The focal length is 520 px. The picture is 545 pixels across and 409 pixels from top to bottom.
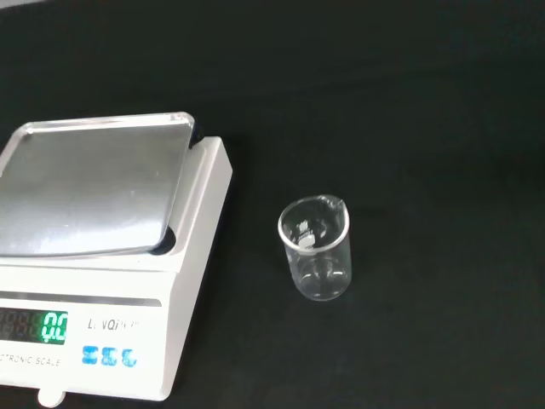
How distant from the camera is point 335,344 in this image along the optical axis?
40.1 centimetres

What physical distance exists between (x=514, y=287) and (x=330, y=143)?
226 millimetres

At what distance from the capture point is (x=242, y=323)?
425mm

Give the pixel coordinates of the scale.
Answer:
[103,256]

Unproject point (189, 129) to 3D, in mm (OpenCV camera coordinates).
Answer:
(-78, -69, 477)

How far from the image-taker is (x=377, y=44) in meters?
0.641

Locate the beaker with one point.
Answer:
(315,249)

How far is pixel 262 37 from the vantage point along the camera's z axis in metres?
0.693

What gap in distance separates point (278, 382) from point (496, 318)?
170 millimetres

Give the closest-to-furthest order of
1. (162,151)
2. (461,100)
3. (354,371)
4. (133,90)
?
1. (354,371)
2. (162,151)
3. (461,100)
4. (133,90)

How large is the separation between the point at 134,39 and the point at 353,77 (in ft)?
1.078

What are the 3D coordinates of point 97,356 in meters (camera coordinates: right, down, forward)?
(-0.133, 0.113, 0.393)

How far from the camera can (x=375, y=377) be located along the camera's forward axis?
1.248 ft

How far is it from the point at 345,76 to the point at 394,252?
0.837ft

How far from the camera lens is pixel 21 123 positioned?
0.653 metres

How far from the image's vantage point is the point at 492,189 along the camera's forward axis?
18.65 inches

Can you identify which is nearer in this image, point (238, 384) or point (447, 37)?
point (238, 384)

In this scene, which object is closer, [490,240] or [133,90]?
[490,240]

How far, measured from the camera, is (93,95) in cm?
66.6
